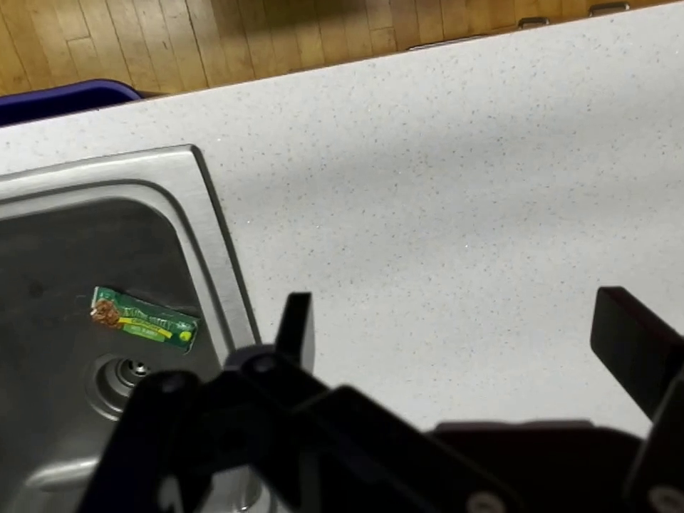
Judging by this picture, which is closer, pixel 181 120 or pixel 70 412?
pixel 181 120

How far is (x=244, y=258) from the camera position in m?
0.517

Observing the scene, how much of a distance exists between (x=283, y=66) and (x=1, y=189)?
920 mm

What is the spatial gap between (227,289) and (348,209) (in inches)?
5.75

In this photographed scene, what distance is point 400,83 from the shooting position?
1.502 feet

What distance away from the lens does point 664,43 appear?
1.491 feet

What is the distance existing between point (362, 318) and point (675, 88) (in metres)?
0.369

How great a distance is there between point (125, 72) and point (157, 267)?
83.3 cm

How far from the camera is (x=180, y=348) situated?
702mm

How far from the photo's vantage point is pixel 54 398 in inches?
28.67

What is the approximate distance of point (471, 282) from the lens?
538 mm

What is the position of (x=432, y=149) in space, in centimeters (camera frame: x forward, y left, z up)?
(48.2, -8.5, 10.0)

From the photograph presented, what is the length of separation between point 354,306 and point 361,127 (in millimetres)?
185

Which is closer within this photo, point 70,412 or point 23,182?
point 23,182

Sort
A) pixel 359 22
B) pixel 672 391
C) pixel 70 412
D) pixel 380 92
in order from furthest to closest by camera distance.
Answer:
pixel 359 22, pixel 70 412, pixel 380 92, pixel 672 391

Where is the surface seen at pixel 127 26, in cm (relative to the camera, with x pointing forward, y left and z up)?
(123.8, 50.6, 54.4)

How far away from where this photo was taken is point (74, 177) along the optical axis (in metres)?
0.475

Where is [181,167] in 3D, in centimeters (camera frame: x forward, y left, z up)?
(47.5, 14.5, 8.1)

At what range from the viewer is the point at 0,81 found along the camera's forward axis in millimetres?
1276

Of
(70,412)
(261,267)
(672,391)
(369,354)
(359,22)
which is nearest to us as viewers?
(672,391)

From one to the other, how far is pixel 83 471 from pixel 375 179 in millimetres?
618

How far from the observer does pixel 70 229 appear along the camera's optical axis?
2.065ft

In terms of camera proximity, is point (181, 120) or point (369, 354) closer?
point (181, 120)
